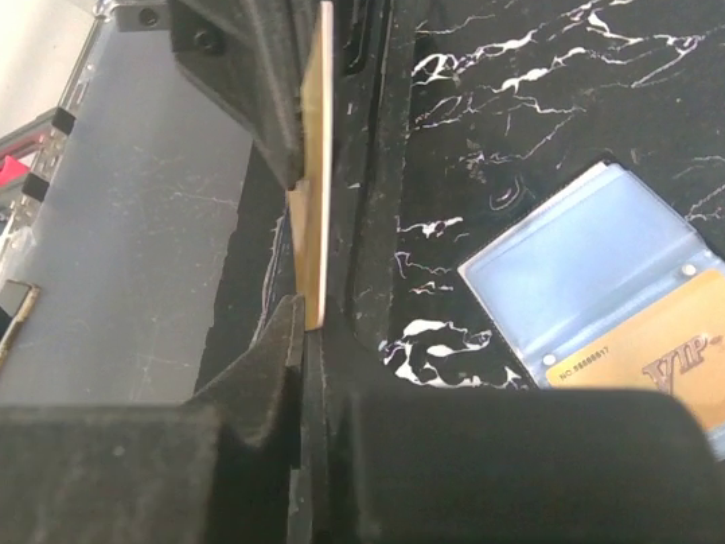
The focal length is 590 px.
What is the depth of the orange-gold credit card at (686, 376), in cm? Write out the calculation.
Physical span ≈ 5.3 cm
Edge pixels: (644, 308), (717, 426)
Span in the image = √((717 − 644)² + (426 − 308)²) = 139 px
Depth = focal length × physical span ÷ span in the image = 590 × 5.3 ÷ 139 = 22.5 cm
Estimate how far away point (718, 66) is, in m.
0.296
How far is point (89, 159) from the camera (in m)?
0.724
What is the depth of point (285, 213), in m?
0.446
